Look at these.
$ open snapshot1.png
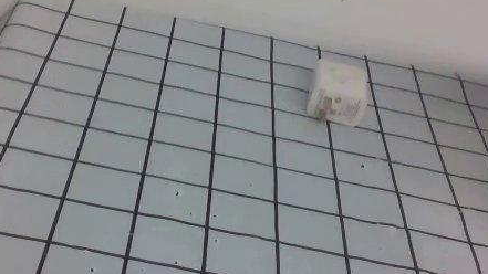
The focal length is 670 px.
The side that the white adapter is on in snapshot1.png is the right.
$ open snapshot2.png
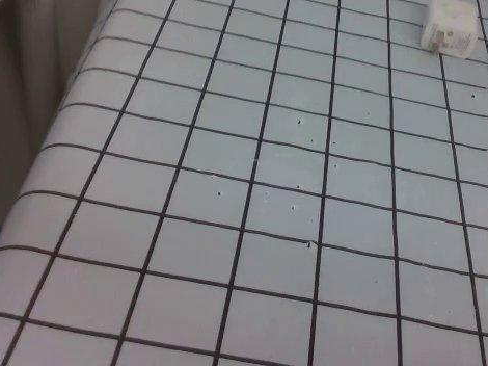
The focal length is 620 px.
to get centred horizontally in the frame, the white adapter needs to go left.
